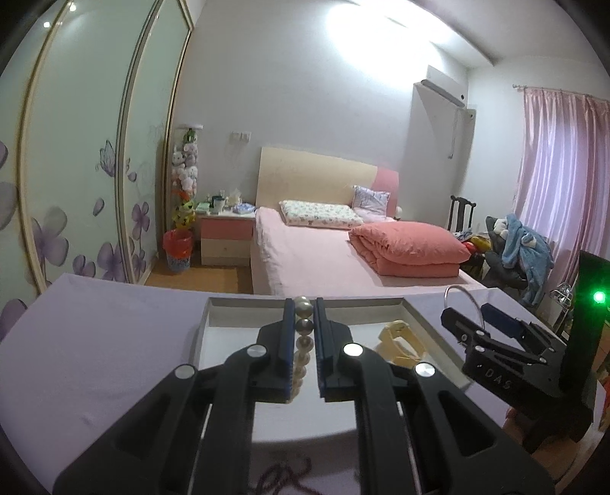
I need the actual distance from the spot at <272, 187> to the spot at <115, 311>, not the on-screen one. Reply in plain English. Best guess: 1911 millimeters.
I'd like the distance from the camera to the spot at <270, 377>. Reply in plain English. I'd say 73 millimeters.
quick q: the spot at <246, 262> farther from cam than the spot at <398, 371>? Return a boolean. True
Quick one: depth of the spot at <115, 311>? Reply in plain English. That's 262 millimeters.
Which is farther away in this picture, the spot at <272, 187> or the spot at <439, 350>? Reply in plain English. Farther: the spot at <272, 187>
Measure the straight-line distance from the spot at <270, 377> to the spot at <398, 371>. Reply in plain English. ~47 millimeters
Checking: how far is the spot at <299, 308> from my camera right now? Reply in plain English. I'd say 126 millimeters.
